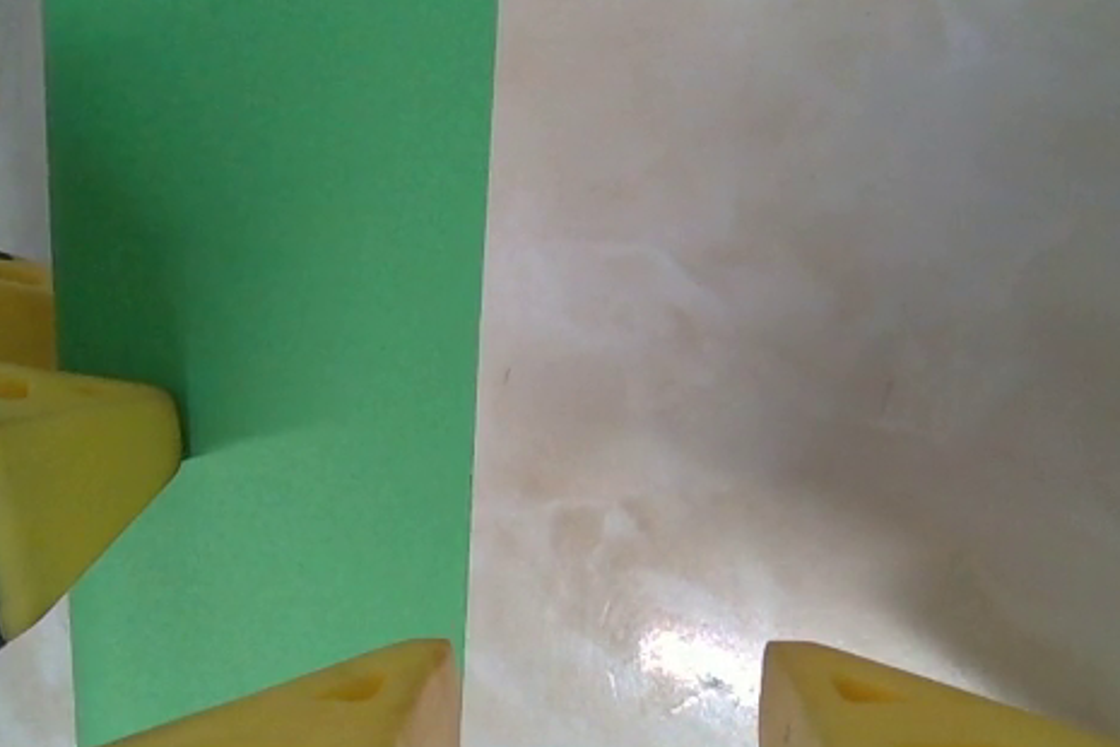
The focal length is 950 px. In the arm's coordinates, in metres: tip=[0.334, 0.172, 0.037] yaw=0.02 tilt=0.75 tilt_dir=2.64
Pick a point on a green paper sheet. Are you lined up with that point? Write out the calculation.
Green paper sheet: pixel (270, 8)
Going straight down, the gripper lands at: (748, 605)
Gap right in the image ≈ -0.082 m
Gap up in the image ≈ 0.081 m
Image right, in the arm's axes = (cos(yaw), sin(yaw)) = (cos(0.02), sin(0.02)) = (1.000, 0.020)
Image up, in the arm's axes = (-sin(yaw), cos(yaw)) = (-0.020, 1.000)
Move = gap right · image right + gap up · image up = -0.082 · (1.000, 0.020) + 0.081 · (-0.020, 1.000) = (-0.084, 0.079) m
Goal = tip + move = (0.334, 0.172) + (-0.084, 0.079) = (0.250, 0.251) m
Distance to move = √((-0.084)² + 0.079²) = 0.115 m
Lined up (within 0.02 m)? 0.115 ≥ 0.02, so no
